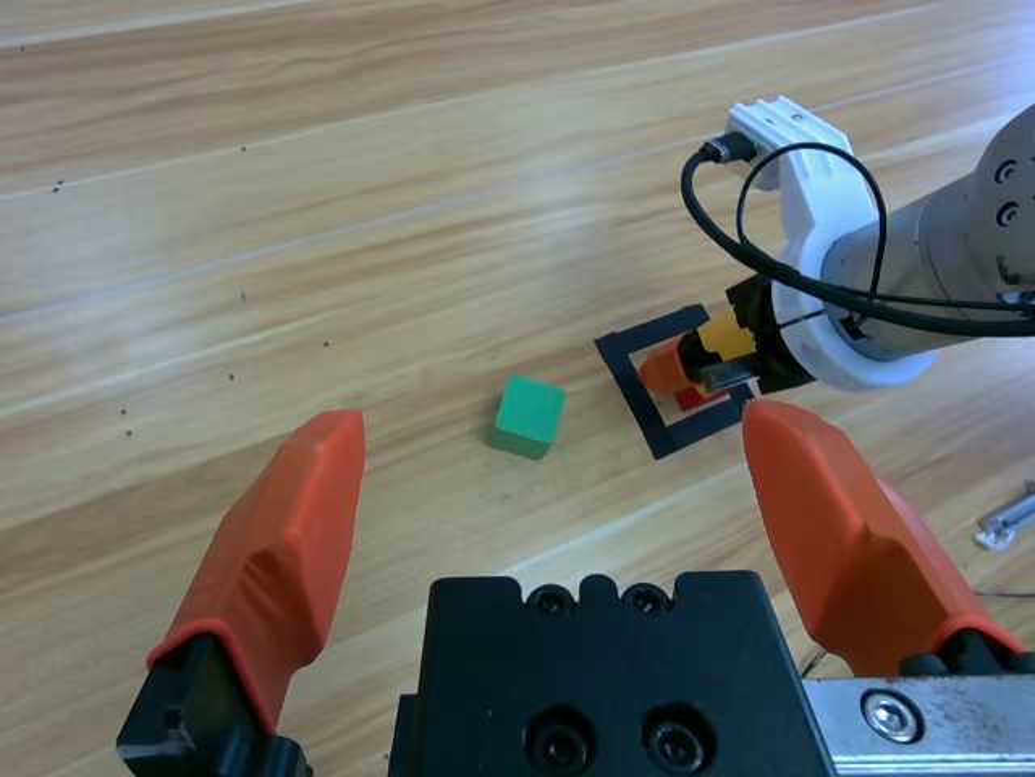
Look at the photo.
What's the green cube's width in mm? Return JSON. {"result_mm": 42}
Which is the more distant of the green cube and the tape square? Return JSON. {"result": "tape square"}
